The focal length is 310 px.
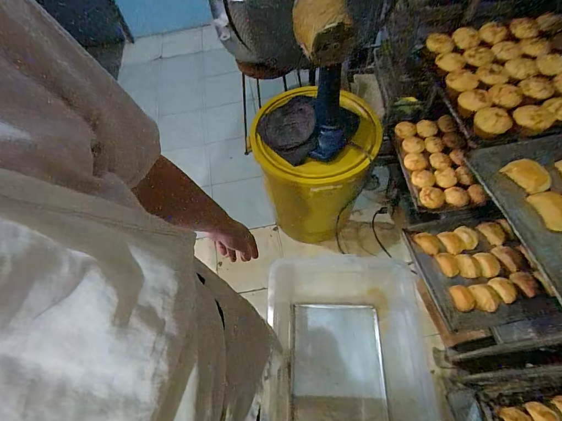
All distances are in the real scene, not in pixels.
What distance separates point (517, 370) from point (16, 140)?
109.0 centimetres

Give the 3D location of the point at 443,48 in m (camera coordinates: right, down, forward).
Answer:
(0.401, -0.399, 0.757)

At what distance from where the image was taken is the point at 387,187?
1.47 meters

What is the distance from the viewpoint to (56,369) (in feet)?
0.50

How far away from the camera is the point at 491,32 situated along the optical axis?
76.8cm

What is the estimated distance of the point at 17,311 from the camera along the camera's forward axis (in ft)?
0.40

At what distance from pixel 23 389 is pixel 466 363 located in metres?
1.22

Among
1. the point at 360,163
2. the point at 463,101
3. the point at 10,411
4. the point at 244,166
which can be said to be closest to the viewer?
the point at 10,411

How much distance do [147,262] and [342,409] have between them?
3.772ft

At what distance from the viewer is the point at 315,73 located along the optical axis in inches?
50.22

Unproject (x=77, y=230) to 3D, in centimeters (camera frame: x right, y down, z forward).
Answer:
(-10.5, 1.0, 15.9)

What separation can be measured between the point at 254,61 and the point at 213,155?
68.5cm

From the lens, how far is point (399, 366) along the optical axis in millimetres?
1088

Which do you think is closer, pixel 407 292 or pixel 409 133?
pixel 409 133

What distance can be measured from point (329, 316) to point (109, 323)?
114.4 centimetres

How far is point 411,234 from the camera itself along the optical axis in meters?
0.97

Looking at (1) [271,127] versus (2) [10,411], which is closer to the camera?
(2) [10,411]

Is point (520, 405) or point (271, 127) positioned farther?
point (271, 127)

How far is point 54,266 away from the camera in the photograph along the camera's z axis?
0.14m

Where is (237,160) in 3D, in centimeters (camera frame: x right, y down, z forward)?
(-23.6, -27.1, 167.4)

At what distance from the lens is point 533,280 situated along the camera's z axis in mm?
855

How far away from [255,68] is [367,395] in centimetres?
125.9

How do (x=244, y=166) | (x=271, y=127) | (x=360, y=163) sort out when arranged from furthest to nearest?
(x=244, y=166) → (x=271, y=127) → (x=360, y=163)
